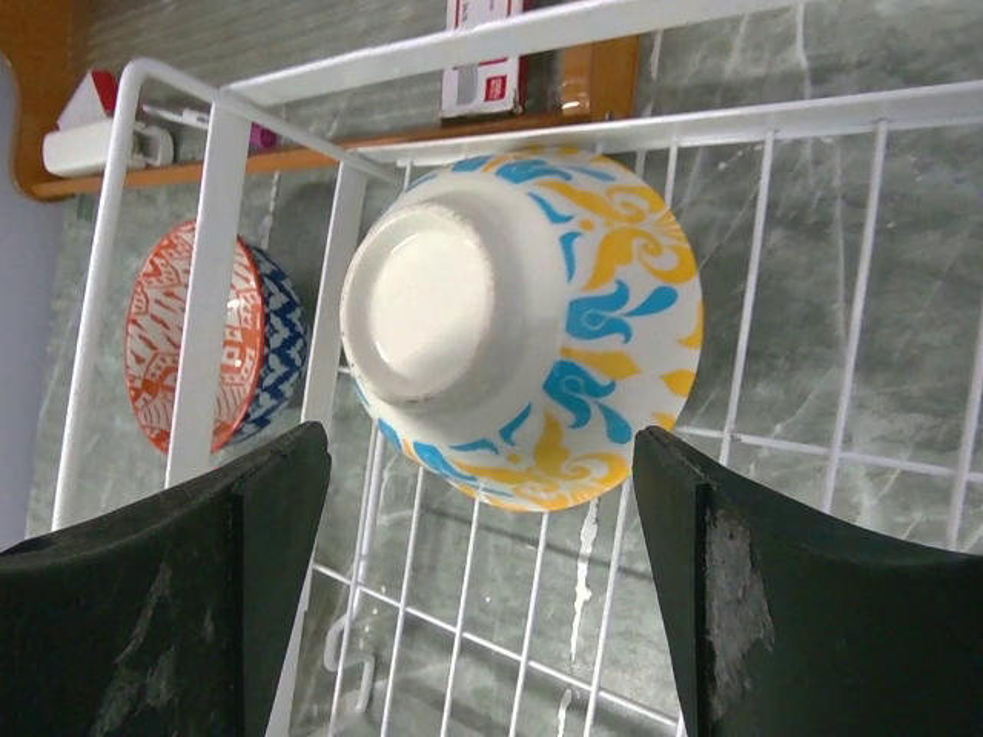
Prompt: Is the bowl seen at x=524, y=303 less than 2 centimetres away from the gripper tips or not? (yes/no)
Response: no

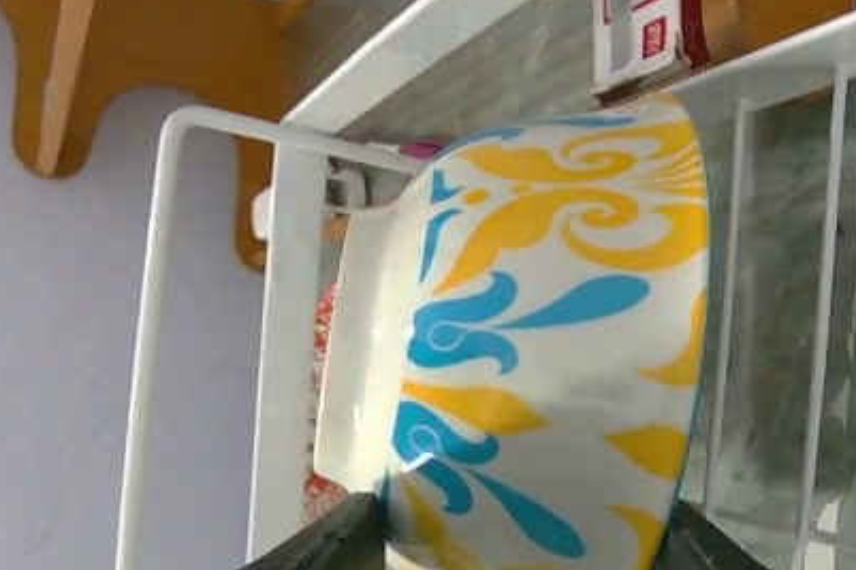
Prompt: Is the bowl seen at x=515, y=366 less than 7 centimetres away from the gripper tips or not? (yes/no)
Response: yes

